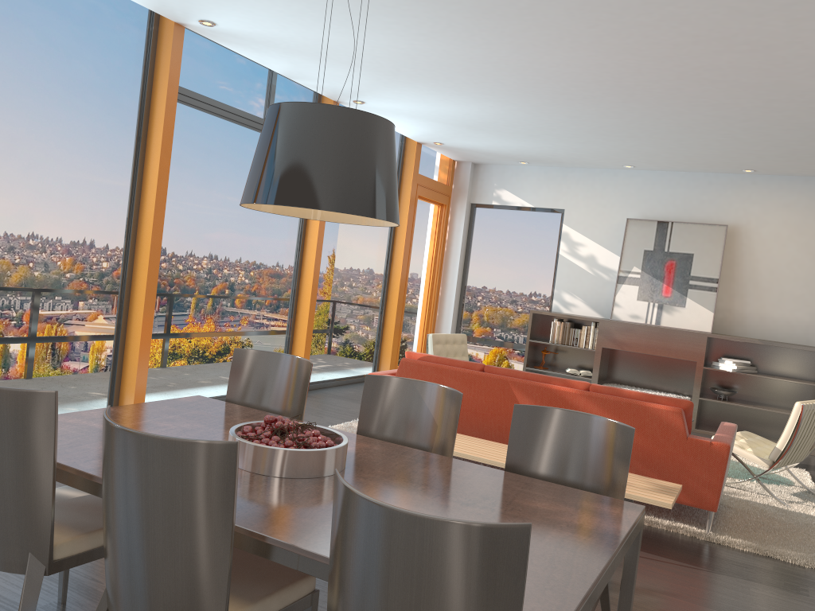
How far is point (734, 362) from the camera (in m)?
8.228
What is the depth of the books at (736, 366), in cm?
824.0
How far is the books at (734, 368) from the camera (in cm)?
824.1
